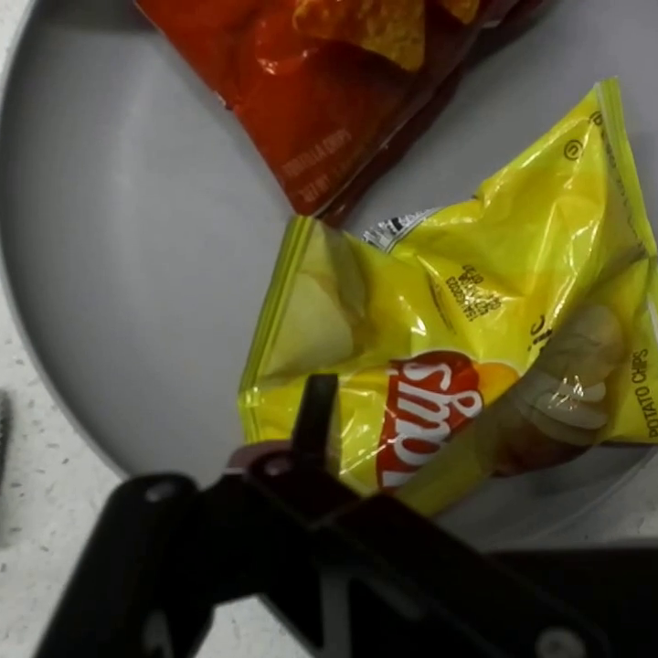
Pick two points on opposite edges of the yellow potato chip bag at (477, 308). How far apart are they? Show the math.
Real span ≈ 14.6 cm
Edges: (243, 377), (656, 257)
Apparent span = √((656 − 243)² + (377 − 257)²) = 430 px
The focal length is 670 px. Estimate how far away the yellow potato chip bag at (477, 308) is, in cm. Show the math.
Distance from the camera = focal length × real span / apparent span = 670 × 14.6 / 430 = 22.7 cm
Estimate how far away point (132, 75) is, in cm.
22.3
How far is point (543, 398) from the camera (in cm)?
23.6
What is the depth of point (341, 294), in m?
0.19
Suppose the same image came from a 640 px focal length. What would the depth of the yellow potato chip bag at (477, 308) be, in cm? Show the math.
Distance from the camera = focal length × real span / apparent span = 640 × 14.6 / 430 = 21.7 cm
